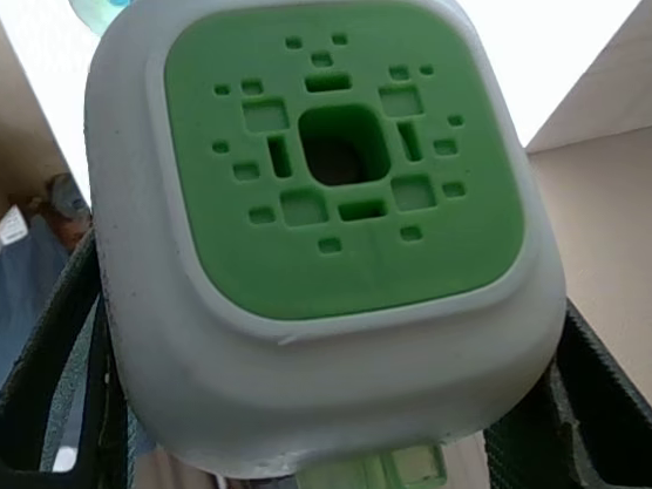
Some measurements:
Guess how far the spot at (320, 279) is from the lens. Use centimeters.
About 7.4 cm from the camera.

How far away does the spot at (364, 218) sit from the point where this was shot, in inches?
It's roughly 3.1 in from the lens.

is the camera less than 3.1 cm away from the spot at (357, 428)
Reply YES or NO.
NO

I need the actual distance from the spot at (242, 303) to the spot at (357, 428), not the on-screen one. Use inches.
The distance is about 0.7 in.

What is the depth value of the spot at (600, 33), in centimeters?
Approximately 30.4 cm.

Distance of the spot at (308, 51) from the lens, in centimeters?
Its depth is about 8.3 cm.

